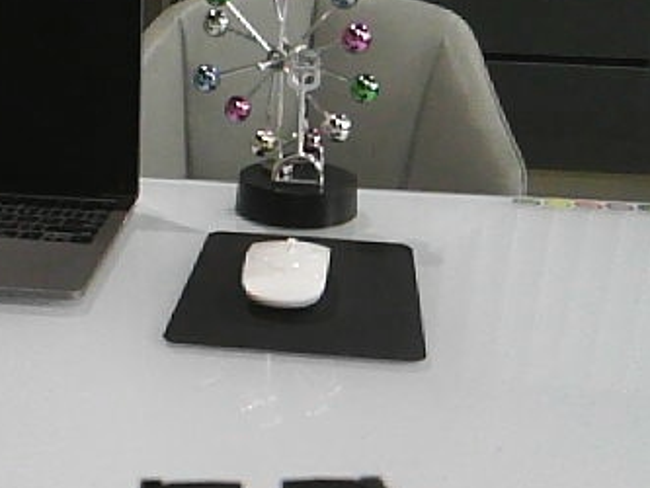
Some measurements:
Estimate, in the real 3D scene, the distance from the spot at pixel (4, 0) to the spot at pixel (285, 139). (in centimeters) 26.2 cm
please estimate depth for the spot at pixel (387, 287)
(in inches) 26.5 in
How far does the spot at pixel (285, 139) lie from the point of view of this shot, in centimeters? 86.3 cm
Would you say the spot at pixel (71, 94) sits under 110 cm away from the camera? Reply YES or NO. YES
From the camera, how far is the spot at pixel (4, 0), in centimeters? 76.9 cm
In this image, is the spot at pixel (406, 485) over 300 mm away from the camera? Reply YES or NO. YES
